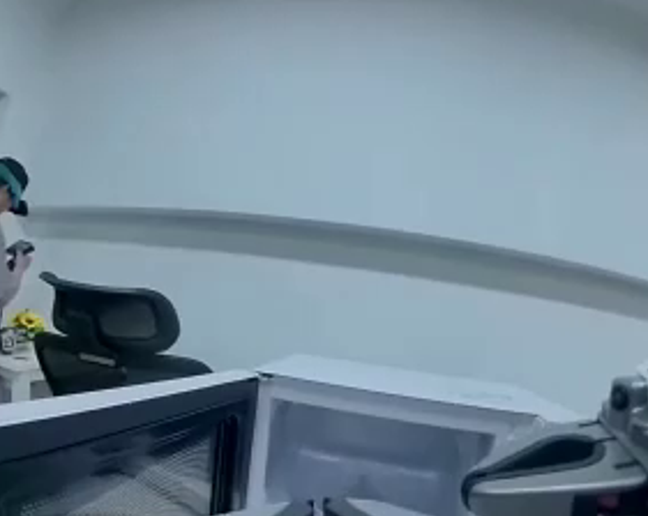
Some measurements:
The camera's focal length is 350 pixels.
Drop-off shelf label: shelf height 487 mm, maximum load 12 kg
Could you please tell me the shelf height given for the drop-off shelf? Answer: 487 mm
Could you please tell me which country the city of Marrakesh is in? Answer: Marrakesh is in Morocco.
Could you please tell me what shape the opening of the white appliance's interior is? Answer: Roughly rectangular
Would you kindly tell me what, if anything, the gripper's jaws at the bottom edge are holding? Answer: Nothing visible
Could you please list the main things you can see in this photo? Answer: Microwave, office chair, person, yellow flowers, wall, gripper
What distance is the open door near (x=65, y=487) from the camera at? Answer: 0.16 metres.
